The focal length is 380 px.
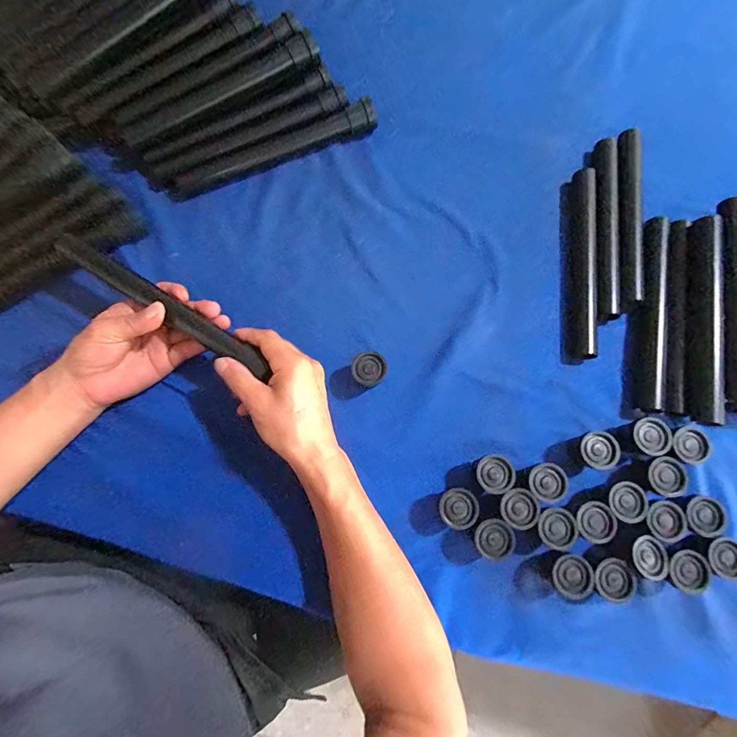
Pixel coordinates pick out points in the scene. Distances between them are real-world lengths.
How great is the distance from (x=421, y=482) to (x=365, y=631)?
13.8cm

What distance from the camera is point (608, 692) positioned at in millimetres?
904

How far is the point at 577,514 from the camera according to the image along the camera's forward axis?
34.6cm

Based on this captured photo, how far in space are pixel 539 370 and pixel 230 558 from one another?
1.248 feet

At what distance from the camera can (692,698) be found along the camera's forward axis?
0.35 meters

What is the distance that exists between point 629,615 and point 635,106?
60.9cm

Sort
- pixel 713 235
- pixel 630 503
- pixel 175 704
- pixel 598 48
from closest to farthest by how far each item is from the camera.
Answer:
1. pixel 175 704
2. pixel 630 503
3. pixel 713 235
4. pixel 598 48

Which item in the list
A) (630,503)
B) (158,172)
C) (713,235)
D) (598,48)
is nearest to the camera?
(630,503)

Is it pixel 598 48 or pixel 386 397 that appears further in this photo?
pixel 598 48

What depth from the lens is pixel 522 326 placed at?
0.41 m

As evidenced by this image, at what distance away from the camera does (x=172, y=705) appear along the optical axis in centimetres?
26.9

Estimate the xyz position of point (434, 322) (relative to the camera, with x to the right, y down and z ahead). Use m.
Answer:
(0.073, -0.050, 0.418)

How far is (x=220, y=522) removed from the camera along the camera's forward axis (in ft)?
1.34

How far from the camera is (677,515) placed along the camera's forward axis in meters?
0.34

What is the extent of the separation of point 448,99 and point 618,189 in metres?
0.24

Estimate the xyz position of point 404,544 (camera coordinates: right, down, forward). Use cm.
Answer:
(3.5, 17.2, 37.0)

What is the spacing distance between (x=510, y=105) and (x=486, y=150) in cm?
7.5

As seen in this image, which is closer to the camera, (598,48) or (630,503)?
(630,503)

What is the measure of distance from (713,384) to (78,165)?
70.2 cm

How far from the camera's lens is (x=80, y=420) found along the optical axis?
36.9 cm

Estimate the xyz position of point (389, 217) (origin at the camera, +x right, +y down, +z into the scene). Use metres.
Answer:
(0.025, -0.180, 0.453)

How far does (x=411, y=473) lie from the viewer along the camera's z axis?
0.39 metres

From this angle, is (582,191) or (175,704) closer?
(175,704)
